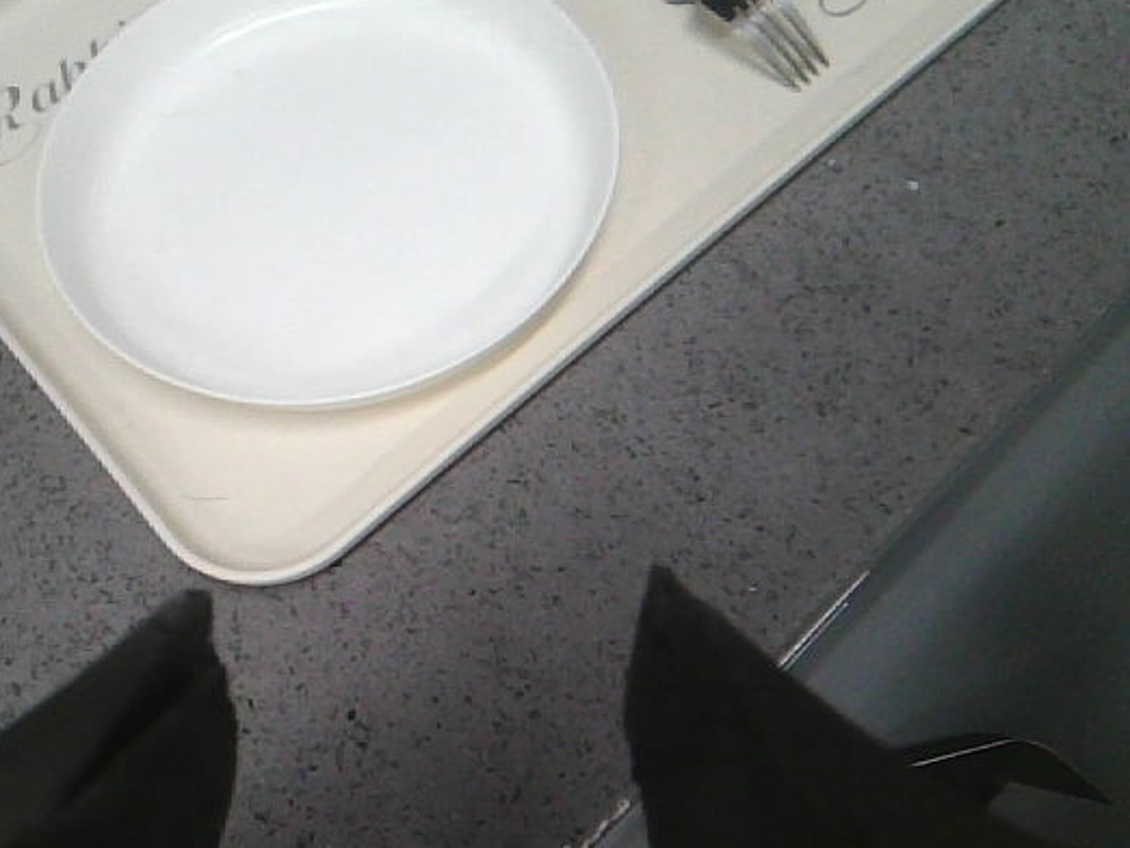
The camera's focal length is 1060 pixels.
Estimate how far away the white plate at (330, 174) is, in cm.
33.7
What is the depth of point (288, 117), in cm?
36.4
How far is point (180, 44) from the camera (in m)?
0.372
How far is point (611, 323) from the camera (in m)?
0.316
